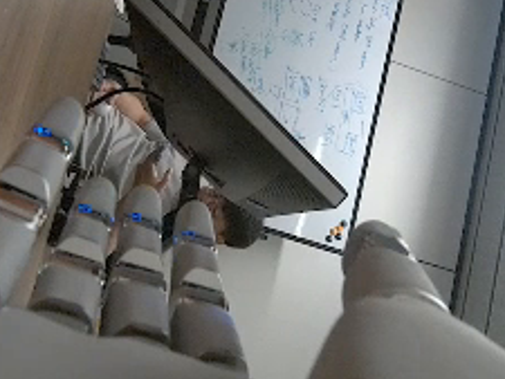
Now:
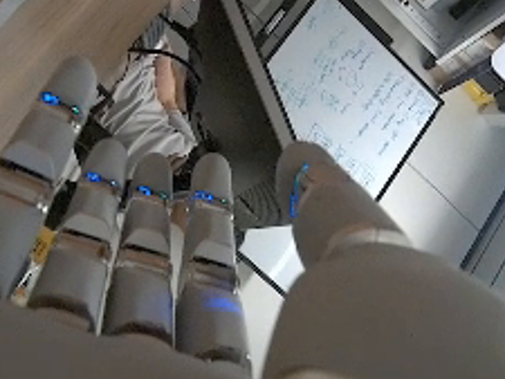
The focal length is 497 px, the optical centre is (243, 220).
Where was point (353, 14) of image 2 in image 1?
out of view
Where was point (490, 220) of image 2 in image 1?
[493, 80]
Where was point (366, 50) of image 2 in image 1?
out of view
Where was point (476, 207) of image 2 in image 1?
[475, 73]
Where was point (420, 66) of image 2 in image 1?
out of view
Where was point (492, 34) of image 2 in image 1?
out of view
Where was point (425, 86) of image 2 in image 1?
out of view
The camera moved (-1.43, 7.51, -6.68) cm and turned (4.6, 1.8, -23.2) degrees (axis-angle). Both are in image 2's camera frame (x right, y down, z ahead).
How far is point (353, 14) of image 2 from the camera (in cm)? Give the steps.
In image 1: out of view, so can't triangulate
Estimated depth: about 233.9 cm
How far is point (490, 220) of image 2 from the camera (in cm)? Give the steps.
In image 1: (493, 80)
Lens distortion: small, but non-square pixels can throw off triangulation
Estimated depth: about 268.5 cm
